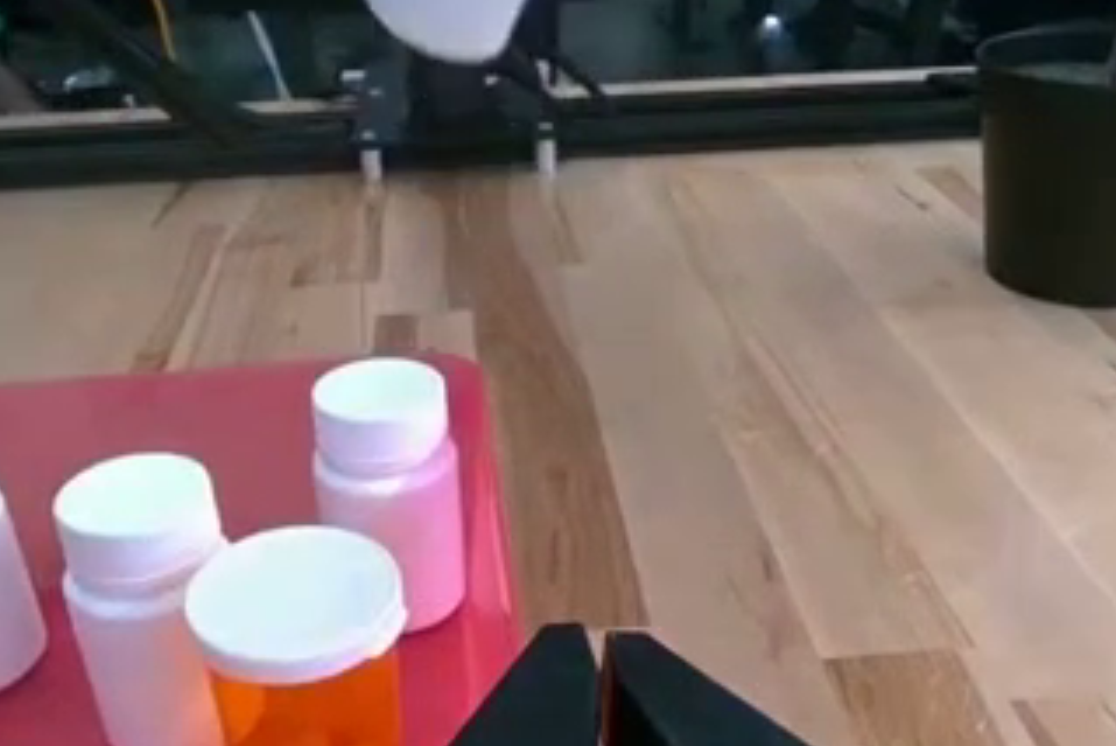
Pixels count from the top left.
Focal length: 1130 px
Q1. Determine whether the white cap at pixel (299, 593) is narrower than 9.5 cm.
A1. yes

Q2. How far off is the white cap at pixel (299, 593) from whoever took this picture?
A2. roughly 23.7 cm

